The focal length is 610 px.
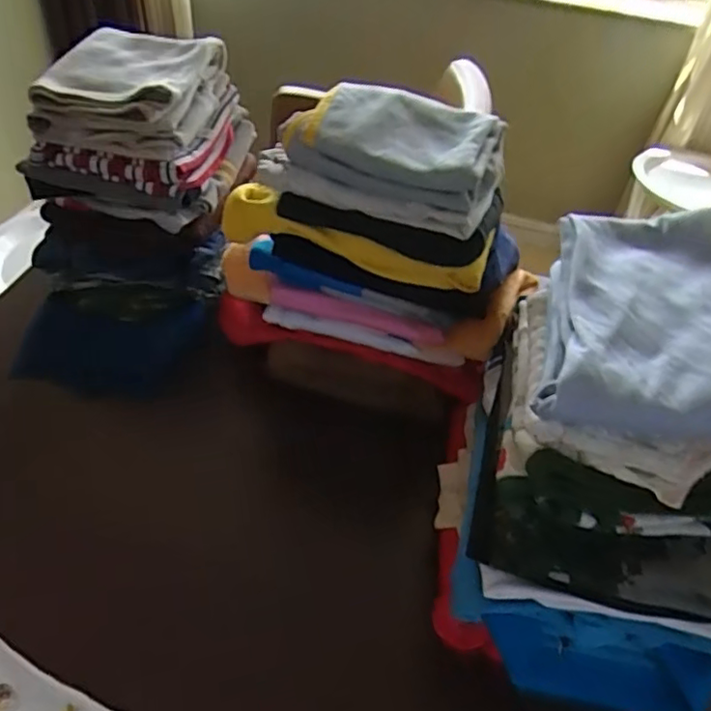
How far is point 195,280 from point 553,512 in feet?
1.870

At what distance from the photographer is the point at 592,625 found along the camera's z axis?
48.6cm

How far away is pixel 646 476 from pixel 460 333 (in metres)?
0.284

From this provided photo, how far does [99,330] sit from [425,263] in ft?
1.490

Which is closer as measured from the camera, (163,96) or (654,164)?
(163,96)

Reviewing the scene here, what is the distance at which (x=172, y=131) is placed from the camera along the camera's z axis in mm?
736

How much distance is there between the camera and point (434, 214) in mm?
589

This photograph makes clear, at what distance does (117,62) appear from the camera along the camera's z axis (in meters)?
0.782

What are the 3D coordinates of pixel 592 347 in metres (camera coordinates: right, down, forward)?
(0.162, -0.006, 0.418)

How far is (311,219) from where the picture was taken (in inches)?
25.38

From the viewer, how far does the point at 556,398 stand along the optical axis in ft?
1.316

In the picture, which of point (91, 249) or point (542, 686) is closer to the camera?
point (542, 686)

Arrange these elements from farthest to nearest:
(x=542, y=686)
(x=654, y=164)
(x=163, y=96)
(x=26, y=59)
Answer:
1. (x=654, y=164)
2. (x=26, y=59)
3. (x=163, y=96)
4. (x=542, y=686)

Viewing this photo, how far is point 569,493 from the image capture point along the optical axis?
18.54 inches

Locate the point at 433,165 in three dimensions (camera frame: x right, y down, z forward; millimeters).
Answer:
(73, -177, 573)

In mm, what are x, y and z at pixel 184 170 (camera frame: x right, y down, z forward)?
(-211, -227, 753)

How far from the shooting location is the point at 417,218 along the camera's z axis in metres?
0.598

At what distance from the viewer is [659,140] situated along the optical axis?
209.9cm

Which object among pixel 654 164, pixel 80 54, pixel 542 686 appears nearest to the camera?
pixel 542 686

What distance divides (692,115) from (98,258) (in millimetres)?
1997

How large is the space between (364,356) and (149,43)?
0.510 m

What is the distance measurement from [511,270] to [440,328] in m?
0.124

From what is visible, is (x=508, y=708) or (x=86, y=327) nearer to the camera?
(x=508, y=708)
